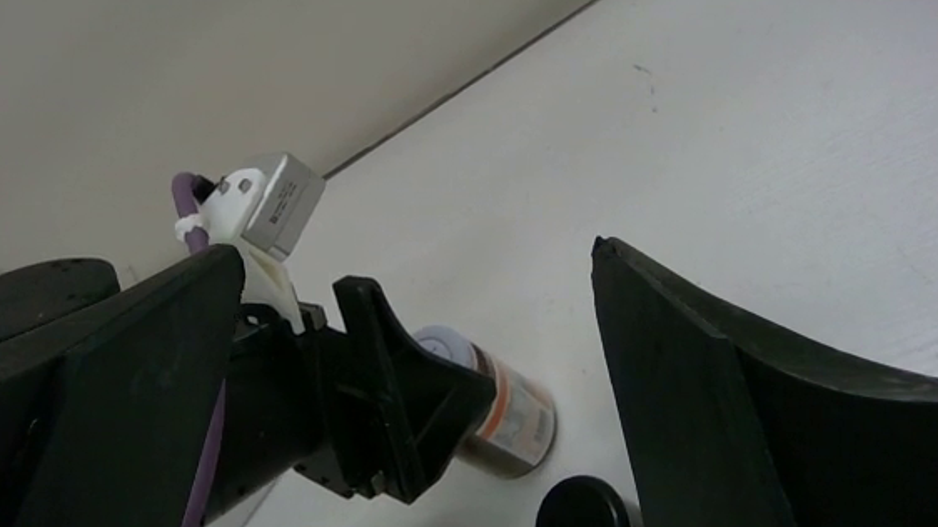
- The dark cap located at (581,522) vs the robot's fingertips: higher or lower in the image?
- lower
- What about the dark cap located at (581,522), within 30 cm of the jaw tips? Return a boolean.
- true
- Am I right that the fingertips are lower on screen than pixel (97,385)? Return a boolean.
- false
